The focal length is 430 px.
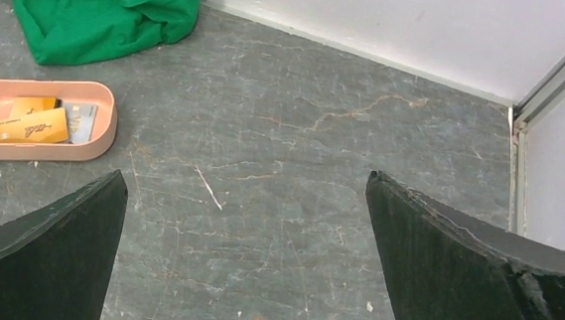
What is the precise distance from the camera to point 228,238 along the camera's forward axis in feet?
1.667

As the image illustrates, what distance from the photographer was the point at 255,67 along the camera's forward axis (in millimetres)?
651

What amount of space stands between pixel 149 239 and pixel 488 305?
459 millimetres

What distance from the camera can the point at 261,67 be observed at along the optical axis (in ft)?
2.143

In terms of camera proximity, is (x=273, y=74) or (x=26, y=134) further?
(x=273, y=74)

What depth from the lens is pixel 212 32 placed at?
67.8 centimetres

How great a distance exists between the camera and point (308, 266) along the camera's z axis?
50.5cm

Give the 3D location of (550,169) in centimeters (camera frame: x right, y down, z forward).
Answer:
(35.9, 1.2, 60.4)

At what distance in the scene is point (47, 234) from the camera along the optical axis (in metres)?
0.089

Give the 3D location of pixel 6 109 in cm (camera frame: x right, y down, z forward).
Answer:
(-36.9, -6.6, 54.2)

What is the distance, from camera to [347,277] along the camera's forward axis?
50.5 cm

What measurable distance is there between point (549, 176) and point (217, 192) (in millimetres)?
443

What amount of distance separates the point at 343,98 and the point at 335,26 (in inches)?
5.35

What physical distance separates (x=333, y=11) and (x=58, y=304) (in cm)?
64.8

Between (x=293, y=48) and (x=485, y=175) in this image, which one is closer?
(x=485, y=175)

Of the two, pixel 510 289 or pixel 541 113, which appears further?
pixel 541 113

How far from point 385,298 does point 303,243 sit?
108 mm

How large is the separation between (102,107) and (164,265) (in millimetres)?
234

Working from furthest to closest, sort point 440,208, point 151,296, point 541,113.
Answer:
point 541,113 > point 151,296 > point 440,208

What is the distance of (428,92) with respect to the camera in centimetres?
67.3

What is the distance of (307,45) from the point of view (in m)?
0.691

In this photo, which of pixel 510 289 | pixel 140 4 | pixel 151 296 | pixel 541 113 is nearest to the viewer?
pixel 510 289

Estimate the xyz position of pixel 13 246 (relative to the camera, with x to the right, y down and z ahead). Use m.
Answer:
(-0.052, 0.017, 0.079)
